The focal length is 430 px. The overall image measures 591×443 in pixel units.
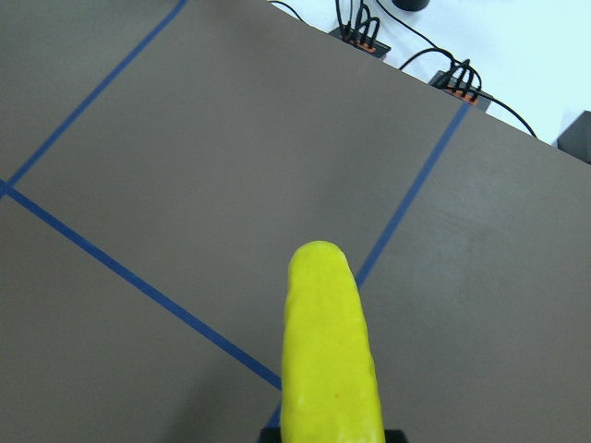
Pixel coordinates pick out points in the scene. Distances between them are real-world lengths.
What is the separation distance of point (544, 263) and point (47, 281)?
0.54m

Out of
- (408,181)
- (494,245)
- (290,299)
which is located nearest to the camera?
(290,299)

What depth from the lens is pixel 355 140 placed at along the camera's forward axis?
0.53m

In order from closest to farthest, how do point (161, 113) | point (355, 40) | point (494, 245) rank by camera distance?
point (494, 245)
point (161, 113)
point (355, 40)

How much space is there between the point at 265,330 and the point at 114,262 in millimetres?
185

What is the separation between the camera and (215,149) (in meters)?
0.53

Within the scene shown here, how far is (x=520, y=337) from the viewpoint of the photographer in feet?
1.42

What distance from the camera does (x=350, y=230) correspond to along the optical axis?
1.580ft

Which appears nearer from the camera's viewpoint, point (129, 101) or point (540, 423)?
point (540, 423)

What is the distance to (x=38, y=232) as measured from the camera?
486 millimetres

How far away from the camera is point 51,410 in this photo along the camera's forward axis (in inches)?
16.23

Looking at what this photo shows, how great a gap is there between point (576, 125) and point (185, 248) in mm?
593

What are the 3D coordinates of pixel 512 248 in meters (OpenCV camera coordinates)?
(0.240, 0.032, 0.470)

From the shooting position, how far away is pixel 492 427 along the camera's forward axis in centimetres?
40.0

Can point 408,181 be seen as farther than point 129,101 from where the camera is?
No

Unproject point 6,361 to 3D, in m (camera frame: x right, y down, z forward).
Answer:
(-0.294, 0.144, 0.431)

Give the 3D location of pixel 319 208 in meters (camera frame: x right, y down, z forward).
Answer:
(0.027, -0.014, 0.493)

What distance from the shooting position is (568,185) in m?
0.50

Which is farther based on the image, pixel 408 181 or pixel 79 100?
pixel 79 100

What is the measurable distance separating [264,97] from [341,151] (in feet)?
0.42

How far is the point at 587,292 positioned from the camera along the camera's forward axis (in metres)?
0.45

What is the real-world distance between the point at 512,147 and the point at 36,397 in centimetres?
59.2

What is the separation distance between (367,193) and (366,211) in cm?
2.4
